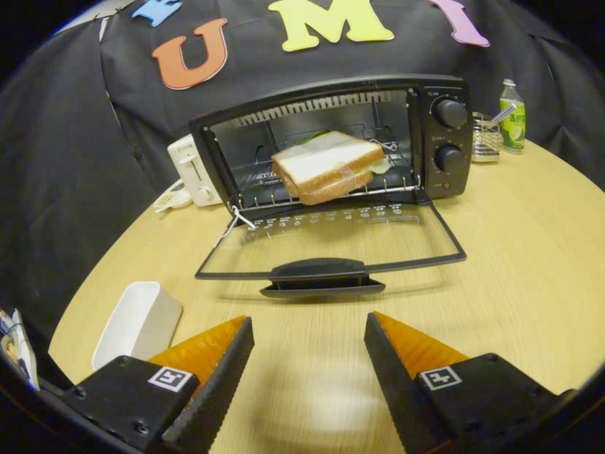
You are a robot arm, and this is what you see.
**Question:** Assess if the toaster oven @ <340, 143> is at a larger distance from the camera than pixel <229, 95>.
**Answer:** no

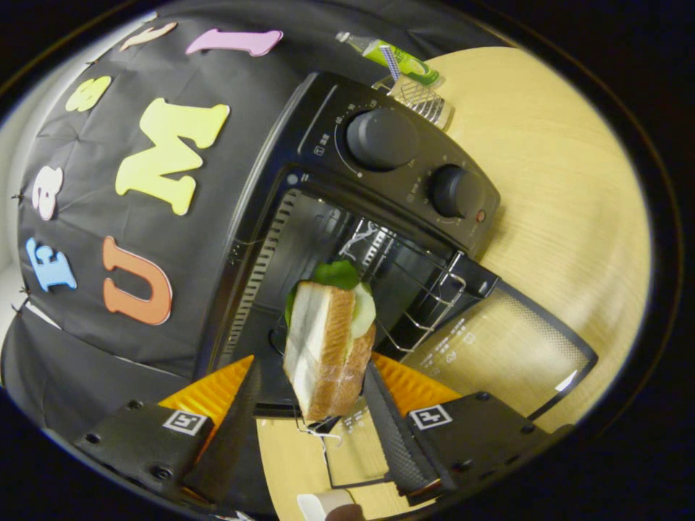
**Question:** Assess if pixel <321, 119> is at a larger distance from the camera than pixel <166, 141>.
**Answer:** no

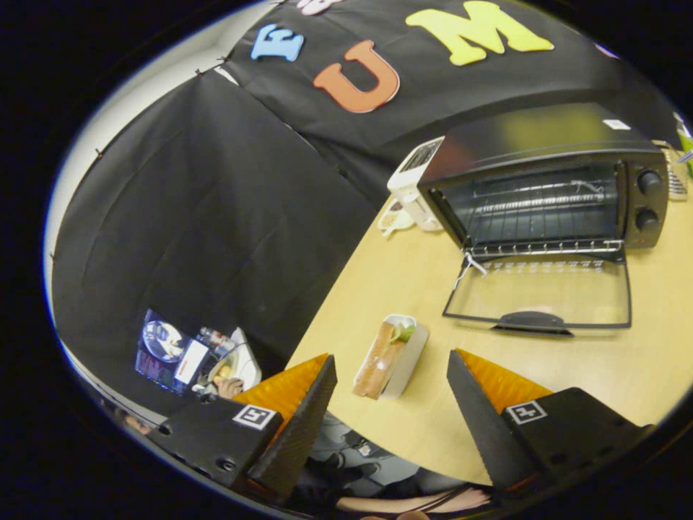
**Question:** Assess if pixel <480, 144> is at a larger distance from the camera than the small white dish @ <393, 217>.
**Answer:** no

